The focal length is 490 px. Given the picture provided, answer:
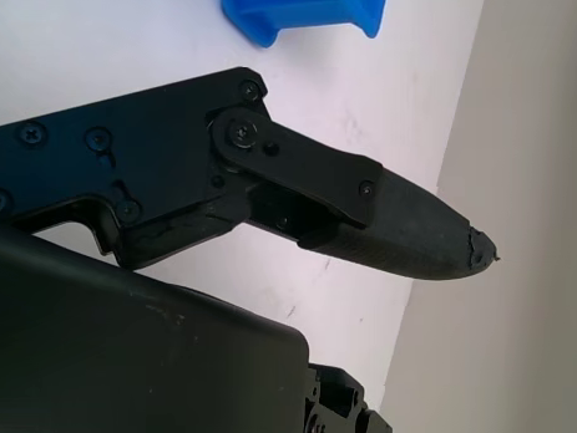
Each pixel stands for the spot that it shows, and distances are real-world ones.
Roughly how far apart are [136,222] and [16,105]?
129 mm

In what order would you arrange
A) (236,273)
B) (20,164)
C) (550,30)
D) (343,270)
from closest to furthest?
1. (20,164)
2. (236,273)
3. (343,270)
4. (550,30)

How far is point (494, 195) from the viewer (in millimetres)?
541

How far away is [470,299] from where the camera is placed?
51.2 centimetres

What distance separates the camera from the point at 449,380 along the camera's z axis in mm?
493

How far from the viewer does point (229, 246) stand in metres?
0.27

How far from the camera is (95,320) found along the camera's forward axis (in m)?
0.06

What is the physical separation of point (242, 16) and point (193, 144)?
19.6cm

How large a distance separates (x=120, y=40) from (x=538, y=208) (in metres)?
0.47

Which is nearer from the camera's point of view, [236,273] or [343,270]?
[236,273]

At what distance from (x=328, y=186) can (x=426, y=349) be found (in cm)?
46.2

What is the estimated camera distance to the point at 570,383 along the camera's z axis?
1.499 ft

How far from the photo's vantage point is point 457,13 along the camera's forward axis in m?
0.55

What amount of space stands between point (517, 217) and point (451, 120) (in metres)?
0.14

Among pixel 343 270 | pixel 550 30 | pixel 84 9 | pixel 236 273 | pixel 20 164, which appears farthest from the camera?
pixel 550 30

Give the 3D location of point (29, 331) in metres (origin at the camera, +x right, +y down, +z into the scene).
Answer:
(-0.029, 0.013, 0.054)

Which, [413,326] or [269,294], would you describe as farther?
[413,326]

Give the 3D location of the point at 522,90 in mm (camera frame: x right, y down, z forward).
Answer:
(273, -148, 572)

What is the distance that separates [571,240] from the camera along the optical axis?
0.50 meters

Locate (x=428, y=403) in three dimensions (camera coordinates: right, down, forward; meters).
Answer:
(0.139, 0.186, 0.492)

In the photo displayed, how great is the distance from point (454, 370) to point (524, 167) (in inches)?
9.14

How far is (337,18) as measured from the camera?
0.23 meters

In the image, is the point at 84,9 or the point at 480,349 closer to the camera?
the point at 84,9
